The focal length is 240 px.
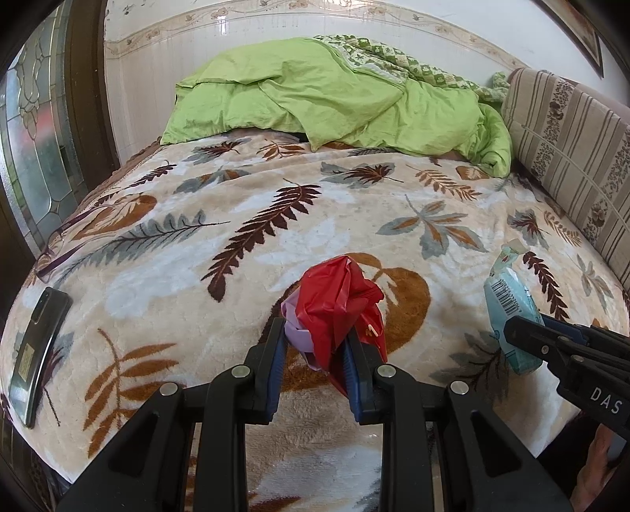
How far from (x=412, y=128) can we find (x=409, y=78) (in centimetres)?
25.0

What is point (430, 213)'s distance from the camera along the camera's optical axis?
321mm

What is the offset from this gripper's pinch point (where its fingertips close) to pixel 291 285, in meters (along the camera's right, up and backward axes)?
(-0.018, 0.015, -0.070)

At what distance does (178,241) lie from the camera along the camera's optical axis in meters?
0.239

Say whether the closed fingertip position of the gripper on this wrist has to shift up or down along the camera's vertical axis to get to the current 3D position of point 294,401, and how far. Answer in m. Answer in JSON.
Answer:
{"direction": "down", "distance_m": 0.049}

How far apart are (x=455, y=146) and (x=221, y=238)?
689 mm

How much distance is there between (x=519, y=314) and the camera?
0.112 metres

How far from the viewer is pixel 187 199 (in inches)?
11.92

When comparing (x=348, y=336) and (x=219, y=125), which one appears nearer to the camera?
(x=348, y=336)

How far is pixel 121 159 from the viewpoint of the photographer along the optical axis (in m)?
0.751

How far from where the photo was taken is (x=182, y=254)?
0.731 feet

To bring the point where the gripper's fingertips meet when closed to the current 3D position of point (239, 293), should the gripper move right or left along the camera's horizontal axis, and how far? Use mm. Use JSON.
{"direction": "left", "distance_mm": 60}

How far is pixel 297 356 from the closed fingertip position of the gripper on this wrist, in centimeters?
3.5

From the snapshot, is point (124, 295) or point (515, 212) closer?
point (124, 295)

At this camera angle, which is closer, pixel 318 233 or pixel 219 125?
pixel 318 233

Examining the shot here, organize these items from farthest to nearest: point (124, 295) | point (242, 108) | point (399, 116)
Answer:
point (399, 116) → point (242, 108) → point (124, 295)

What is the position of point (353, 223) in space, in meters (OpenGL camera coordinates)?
(0.048, 0.047, -0.285)

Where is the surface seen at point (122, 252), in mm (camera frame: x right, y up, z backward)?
(-224, 11, -218)

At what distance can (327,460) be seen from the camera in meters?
0.103

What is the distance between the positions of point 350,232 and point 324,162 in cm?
22.4

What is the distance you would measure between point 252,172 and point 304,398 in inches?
14.16

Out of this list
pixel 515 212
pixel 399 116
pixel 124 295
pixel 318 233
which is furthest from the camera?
pixel 399 116

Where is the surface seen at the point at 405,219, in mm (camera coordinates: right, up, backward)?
(122, 57, -303)

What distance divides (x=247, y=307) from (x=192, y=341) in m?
0.050

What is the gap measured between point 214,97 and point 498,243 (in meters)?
0.706

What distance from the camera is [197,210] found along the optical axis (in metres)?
0.283

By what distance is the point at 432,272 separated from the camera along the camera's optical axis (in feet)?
0.734
